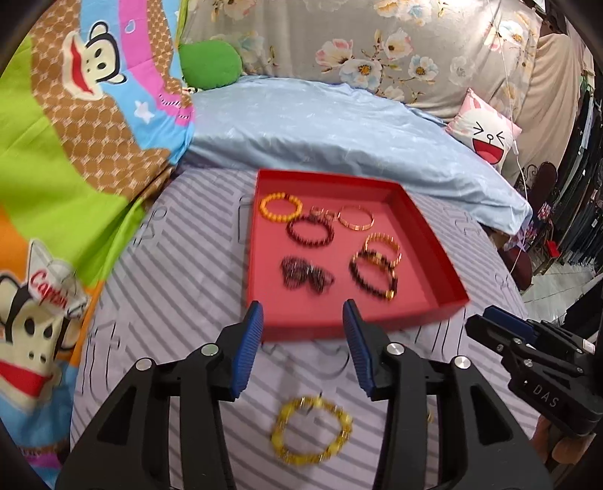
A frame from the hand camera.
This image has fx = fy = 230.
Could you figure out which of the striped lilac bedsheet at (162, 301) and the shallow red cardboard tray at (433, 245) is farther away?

The shallow red cardboard tray

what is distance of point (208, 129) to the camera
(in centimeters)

44.5 centimeters

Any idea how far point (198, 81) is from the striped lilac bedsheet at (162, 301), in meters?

0.931 meters

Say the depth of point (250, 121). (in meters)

0.500 meters

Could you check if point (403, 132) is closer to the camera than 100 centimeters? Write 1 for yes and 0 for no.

1

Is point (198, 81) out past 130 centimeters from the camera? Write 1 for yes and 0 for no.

0

